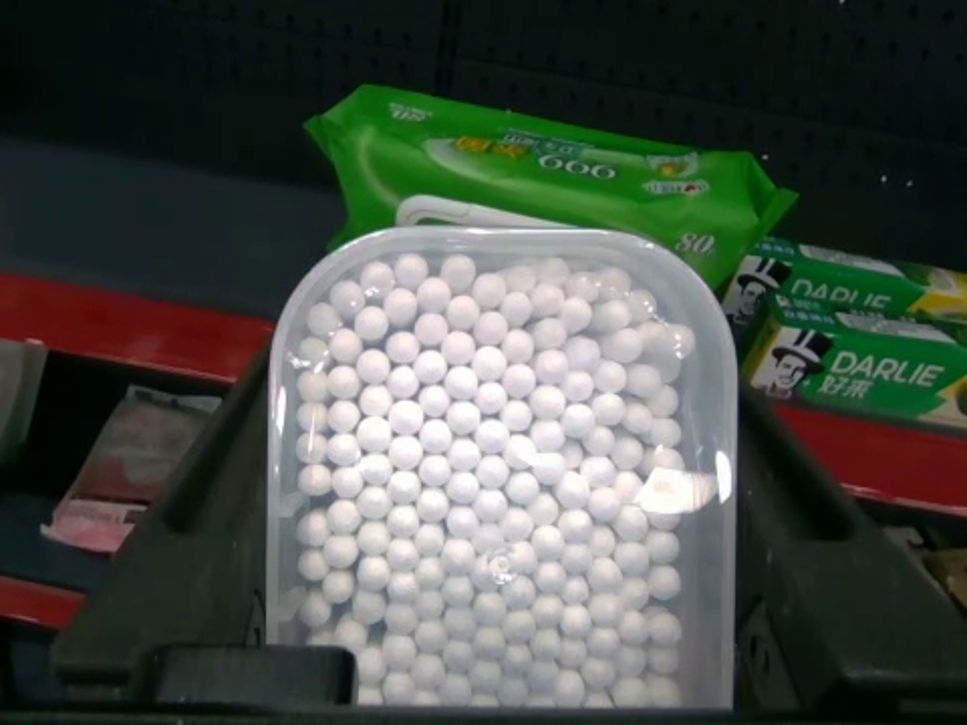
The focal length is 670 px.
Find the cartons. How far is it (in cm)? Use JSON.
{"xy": [915, 353], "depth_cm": 33.2}
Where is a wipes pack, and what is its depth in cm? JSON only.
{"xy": [553, 164], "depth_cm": 29.3}
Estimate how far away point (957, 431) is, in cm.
35.3
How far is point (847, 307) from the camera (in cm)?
34.9
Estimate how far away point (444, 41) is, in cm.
55.1
